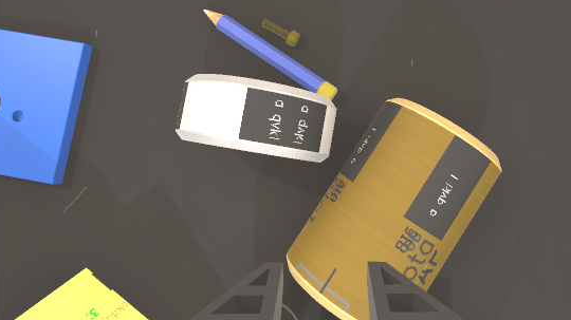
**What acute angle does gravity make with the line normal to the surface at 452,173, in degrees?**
15°.

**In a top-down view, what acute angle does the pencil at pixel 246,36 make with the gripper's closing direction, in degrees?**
34°.

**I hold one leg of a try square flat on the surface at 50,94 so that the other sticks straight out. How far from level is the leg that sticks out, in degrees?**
90°.

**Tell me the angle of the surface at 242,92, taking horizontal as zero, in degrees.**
1°.

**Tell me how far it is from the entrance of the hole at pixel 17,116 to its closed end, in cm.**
0.4 cm.

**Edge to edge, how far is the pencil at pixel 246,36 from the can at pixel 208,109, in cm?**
0.9 cm.

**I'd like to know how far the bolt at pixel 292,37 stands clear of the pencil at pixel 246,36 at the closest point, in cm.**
0.6 cm.

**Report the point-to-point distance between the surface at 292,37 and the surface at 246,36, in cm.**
2.9 cm.

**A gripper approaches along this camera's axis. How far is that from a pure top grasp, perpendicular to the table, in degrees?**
8°.

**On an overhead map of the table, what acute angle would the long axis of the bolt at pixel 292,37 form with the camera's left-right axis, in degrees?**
30°.

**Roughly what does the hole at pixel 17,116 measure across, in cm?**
0.8 cm.

